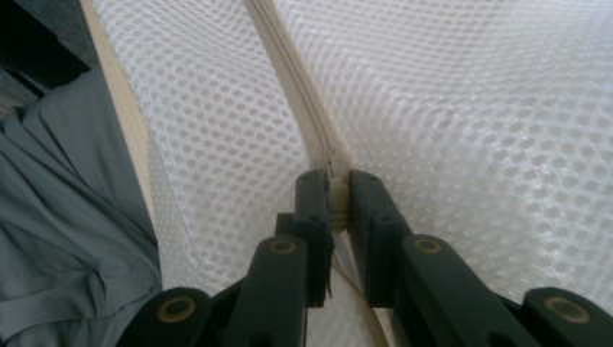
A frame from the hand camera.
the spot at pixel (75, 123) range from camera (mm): 218
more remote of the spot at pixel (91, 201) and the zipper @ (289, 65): spot at pixel (91, 201)
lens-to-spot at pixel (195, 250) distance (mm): 104
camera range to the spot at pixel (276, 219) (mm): 84
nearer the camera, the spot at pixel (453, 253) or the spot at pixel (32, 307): spot at pixel (453, 253)
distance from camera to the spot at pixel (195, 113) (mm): 98
